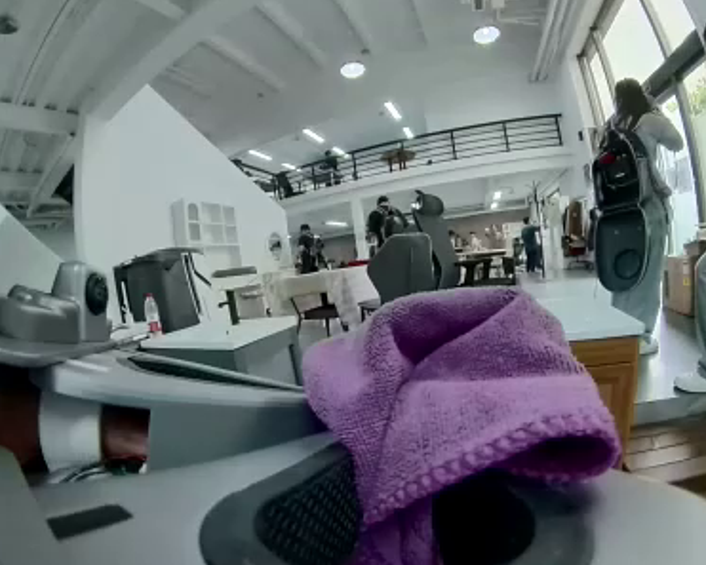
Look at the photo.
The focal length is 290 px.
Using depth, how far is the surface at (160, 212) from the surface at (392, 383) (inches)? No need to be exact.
Roughly 164 in.
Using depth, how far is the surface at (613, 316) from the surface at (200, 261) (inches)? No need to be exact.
Roughly 122 in.
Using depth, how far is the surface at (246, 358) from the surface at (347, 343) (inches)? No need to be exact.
Roughly 43 in.
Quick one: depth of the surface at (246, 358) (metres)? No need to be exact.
I'd estimate 1.08 m.
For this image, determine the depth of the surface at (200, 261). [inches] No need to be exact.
108 in, roughly.
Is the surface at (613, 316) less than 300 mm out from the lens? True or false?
False
